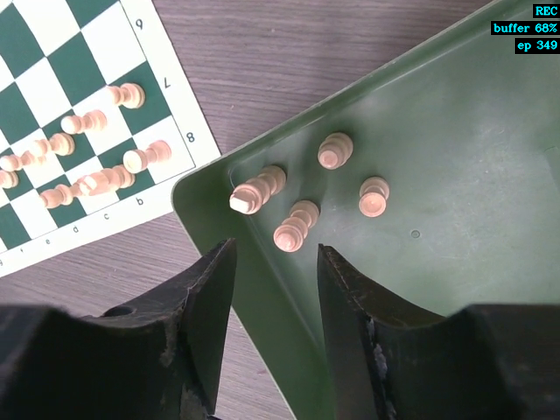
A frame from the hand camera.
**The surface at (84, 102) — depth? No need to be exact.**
around 24 cm

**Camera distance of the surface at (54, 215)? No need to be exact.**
around 28 cm

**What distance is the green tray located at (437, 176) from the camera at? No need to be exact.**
around 19 cm

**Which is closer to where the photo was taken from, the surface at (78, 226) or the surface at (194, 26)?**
the surface at (194, 26)

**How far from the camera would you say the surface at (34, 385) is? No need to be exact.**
around 3 cm

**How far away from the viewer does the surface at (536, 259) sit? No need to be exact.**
around 19 cm

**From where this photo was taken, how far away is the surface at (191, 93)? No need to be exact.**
around 21 cm

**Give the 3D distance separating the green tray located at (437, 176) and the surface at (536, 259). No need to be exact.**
around 7 cm

